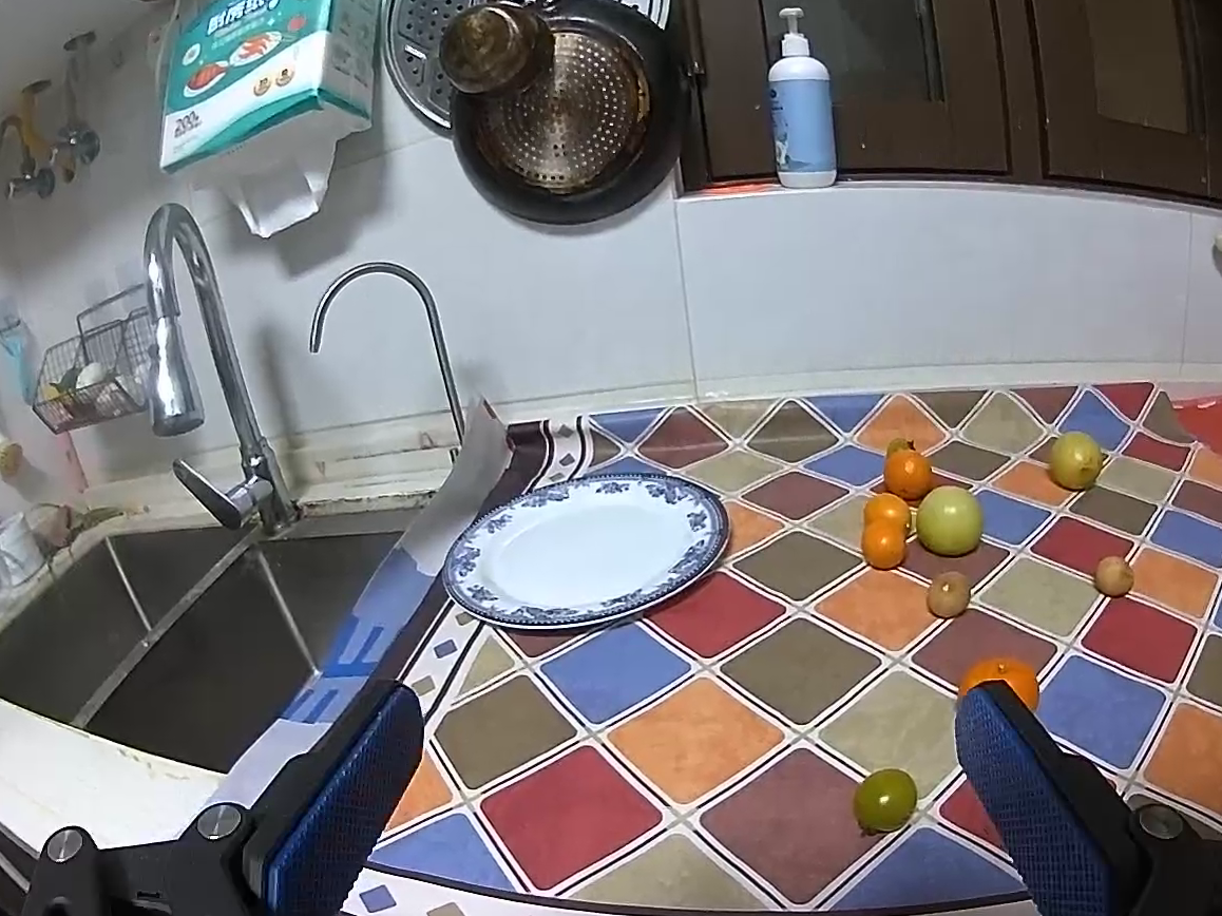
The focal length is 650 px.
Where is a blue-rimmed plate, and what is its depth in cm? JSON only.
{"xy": [591, 549], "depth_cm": 47.9}
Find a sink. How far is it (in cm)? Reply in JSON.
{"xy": [168, 617], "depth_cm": 48.0}
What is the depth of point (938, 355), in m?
0.61
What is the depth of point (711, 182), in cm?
60.4
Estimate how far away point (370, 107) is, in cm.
47.9
